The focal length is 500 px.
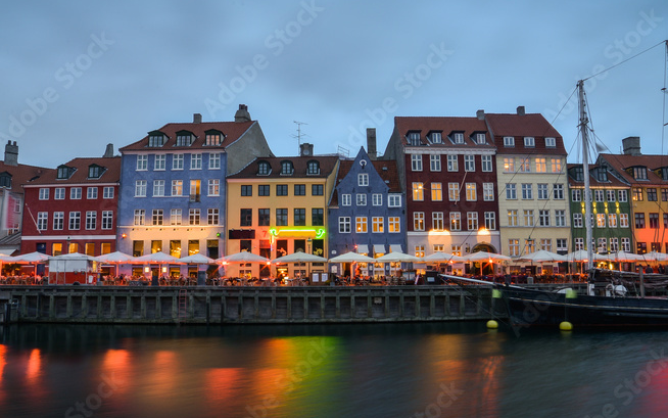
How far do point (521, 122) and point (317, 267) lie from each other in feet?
89.7

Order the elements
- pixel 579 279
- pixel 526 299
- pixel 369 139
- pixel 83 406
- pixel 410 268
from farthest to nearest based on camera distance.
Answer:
pixel 369 139 > pixel 410 268 > pixel 579 279 > pixel 526 299 > pixel 83 406

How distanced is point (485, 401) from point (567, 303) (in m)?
18.2

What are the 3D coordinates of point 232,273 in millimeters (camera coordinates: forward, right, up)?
(44999, -9259, -5895)

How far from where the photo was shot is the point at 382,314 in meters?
36.3

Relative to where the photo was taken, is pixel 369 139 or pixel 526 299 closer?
pixel 526 299

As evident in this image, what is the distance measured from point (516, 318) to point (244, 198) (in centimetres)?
2705

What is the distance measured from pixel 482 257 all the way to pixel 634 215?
999 inches

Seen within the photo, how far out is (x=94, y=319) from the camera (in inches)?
1421

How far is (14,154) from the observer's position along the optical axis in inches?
2334

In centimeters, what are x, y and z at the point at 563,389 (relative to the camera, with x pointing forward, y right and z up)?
(1703, 788, -624)

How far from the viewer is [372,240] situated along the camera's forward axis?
154 feet

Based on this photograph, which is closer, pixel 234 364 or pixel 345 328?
pixel 234 364

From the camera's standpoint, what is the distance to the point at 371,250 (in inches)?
1838

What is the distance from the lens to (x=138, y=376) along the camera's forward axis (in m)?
19.7

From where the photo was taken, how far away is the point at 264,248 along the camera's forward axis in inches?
1854

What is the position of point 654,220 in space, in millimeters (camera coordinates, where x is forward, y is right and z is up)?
(51740, 32518, -1245)

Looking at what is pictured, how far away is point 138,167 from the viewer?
49430 millimetres

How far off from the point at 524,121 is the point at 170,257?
39.1 metres

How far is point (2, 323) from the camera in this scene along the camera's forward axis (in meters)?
35.1

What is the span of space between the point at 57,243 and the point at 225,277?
19019 mm

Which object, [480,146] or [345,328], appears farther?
[480,146]

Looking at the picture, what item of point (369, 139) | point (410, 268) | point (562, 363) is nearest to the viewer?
point (562, 363)
